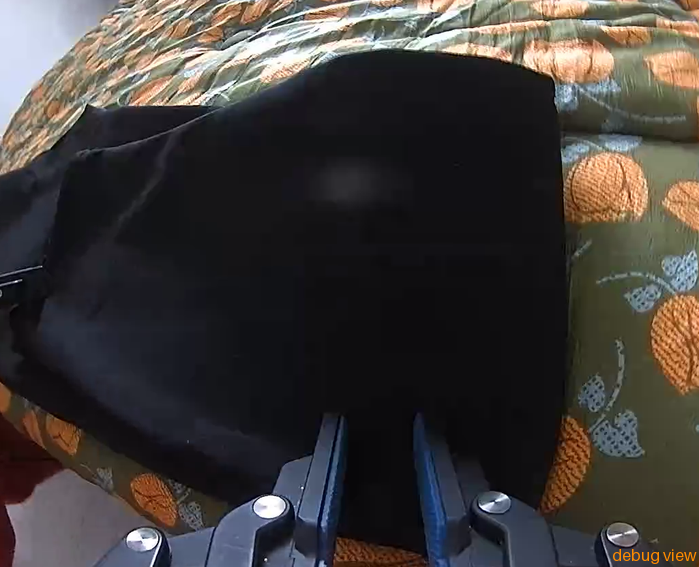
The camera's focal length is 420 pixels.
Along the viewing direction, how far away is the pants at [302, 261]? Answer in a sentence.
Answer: The pants at [302, 261] sit about 13.8 centimetres away.
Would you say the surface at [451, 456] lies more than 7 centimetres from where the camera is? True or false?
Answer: True
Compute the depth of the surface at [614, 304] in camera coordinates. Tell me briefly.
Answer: Roughly 10.4 centimetres.
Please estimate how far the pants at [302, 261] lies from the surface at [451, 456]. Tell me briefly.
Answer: Somewhere around 7.8 centimetres.
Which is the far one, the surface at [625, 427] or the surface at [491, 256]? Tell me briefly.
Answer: Looks like the surface at [491, 256].
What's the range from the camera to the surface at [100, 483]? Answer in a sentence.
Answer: The surface at [100, 483] sits about 16.6 centimetres away.
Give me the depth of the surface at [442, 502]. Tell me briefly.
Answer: About 7.5 centimetres.
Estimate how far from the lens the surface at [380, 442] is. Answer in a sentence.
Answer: The camera is 11.3 centimetres from the surface at [380, 442].
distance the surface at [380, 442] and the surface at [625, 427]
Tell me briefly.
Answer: Close to 6.9 centimetres.
